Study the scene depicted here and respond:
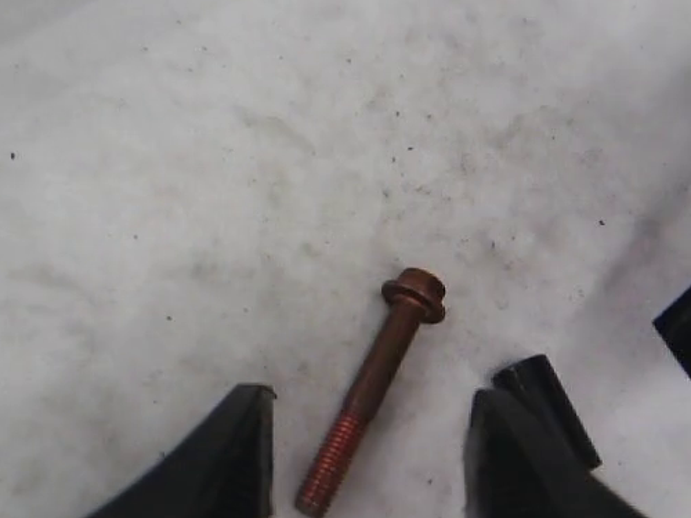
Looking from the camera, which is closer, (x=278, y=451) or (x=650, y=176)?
(x=278, y=451)

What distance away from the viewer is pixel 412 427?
0.197m

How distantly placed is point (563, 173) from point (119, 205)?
156mm

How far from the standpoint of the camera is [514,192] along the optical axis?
242 millimetres

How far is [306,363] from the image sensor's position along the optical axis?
198mm

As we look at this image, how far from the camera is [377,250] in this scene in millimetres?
219

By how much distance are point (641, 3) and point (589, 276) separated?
14.9 cm

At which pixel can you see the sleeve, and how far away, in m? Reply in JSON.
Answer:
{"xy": [553, 402], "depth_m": 0.195}

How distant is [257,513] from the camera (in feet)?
0.352

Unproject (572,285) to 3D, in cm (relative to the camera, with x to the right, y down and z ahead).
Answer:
(7.7, 0.9, 23.1)

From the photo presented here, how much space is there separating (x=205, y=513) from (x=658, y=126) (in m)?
0.255

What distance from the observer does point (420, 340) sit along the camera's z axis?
0.687ft

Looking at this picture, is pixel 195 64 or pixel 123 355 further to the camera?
pixel 195 64

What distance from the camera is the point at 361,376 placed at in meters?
0.194

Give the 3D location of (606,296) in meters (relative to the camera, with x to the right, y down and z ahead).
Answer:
(0.089, 0.013, 0.232)

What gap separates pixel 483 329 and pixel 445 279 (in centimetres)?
2.0

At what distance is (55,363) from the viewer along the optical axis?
18.3 centimetres
